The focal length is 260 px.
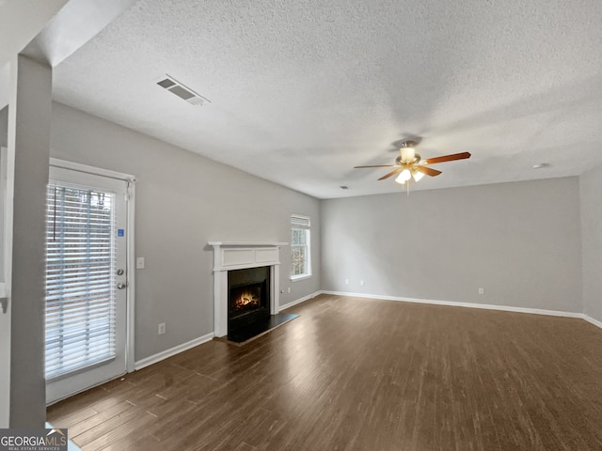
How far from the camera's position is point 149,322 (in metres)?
3.05

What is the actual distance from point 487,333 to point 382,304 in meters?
2.18

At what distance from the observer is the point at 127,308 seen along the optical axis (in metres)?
2.83

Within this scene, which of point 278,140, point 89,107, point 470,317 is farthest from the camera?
point 470,317

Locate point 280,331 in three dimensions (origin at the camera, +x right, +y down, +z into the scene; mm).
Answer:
(-332, 1737, 4246)

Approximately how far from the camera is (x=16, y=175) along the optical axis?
1.26 meters

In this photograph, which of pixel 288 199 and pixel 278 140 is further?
pixel 288 199

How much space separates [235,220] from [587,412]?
453 cm

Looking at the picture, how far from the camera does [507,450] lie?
5.92 ft

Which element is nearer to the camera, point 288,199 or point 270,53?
point 270,53

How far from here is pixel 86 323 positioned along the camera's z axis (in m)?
2.50

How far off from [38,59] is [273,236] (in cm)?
429

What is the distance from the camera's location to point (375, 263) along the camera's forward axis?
6.72 meters

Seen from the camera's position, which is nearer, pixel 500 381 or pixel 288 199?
pixel 500 381

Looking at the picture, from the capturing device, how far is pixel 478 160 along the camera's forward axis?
4.00m

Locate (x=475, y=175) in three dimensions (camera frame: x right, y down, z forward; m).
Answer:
(3.32, -0.96, 4.91)

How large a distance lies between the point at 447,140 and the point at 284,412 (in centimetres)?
344

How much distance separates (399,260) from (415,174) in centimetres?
351

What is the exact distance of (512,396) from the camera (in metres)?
2.43

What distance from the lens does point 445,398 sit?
94.5 inches

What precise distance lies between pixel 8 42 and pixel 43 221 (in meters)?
0.93

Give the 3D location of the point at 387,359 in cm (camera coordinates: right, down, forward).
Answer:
(108, 168, 323)

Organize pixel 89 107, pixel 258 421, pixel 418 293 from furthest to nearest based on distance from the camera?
pixel 418 293 → pixel 89 107 → pixel 258 421
